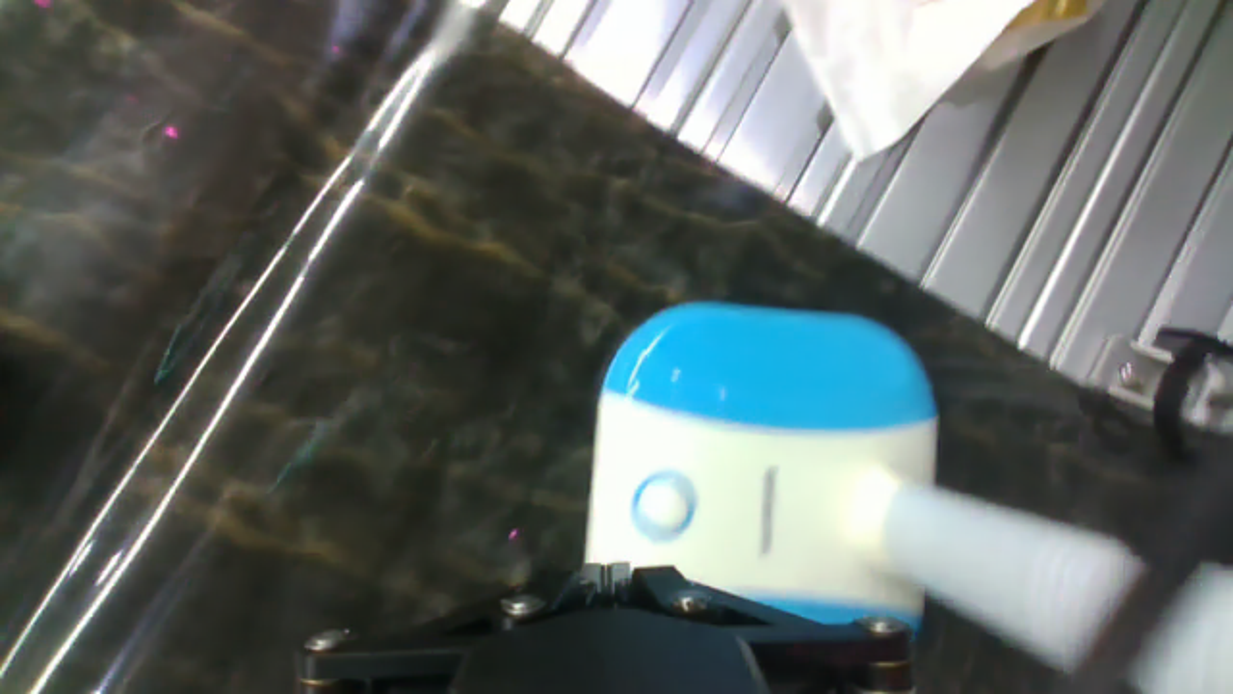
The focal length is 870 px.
Prompt: Let's figure out how wide the button is.
Response: 3 centimeters

Prompt: Camera distance of the button?
Response: 37 centimeters

